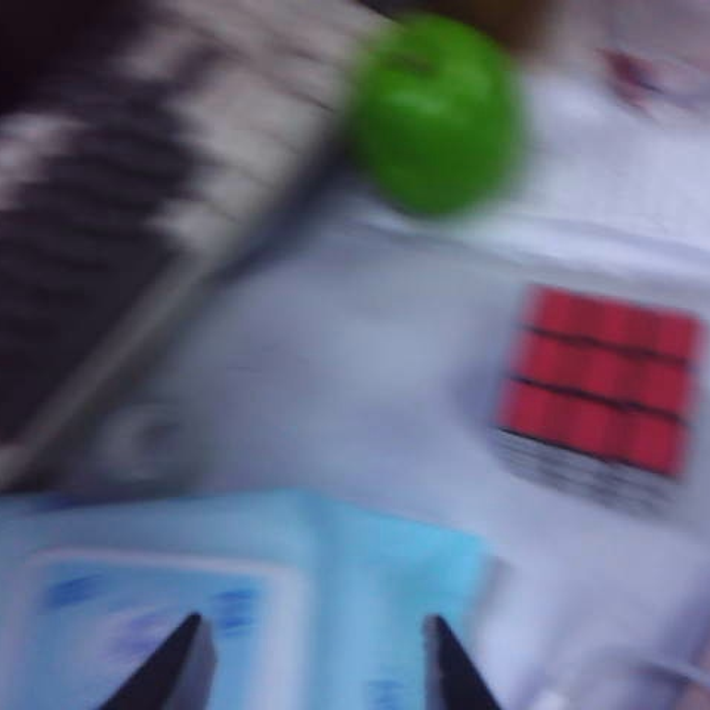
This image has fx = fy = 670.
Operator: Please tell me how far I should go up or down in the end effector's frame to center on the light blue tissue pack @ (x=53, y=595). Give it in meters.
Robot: 0.120m down.
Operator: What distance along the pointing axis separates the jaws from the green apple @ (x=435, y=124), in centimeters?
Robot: 22.0cm.
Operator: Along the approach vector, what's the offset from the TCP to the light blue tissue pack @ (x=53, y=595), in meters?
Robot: 0.111m.
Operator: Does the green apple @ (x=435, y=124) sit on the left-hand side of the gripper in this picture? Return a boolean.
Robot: False
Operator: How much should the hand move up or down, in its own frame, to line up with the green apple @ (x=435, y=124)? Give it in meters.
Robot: 0.029m up.
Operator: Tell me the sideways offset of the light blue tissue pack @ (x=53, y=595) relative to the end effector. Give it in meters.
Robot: 0.113m left.
